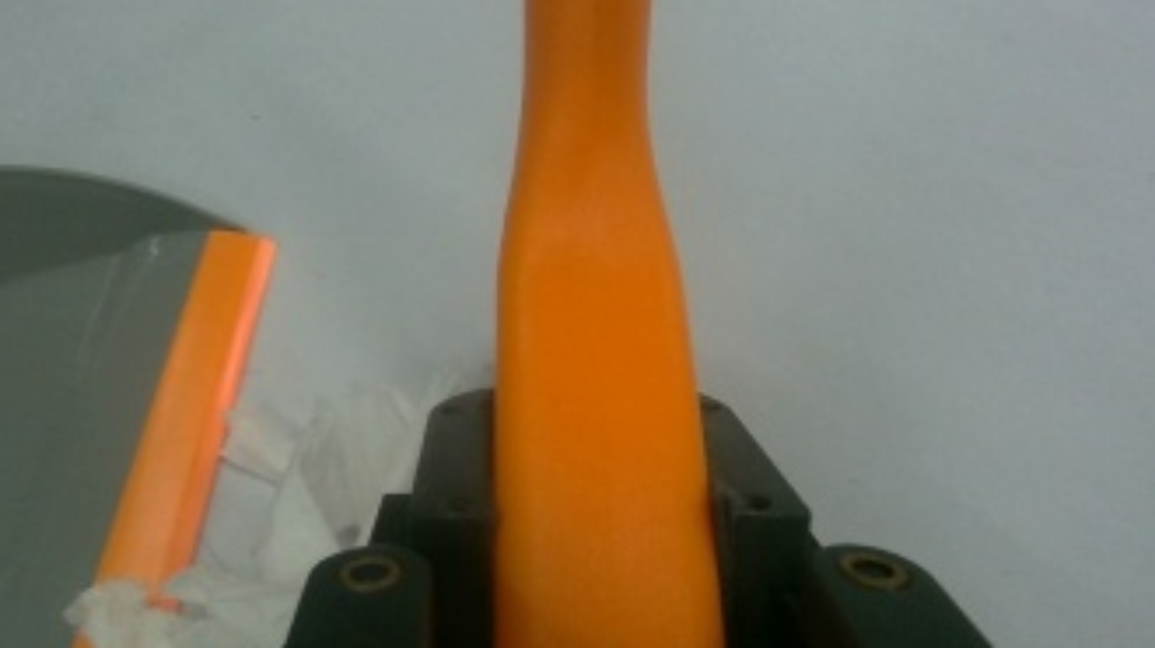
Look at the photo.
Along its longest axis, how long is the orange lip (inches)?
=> 3.6 in
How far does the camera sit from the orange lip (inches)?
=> 6.9 in
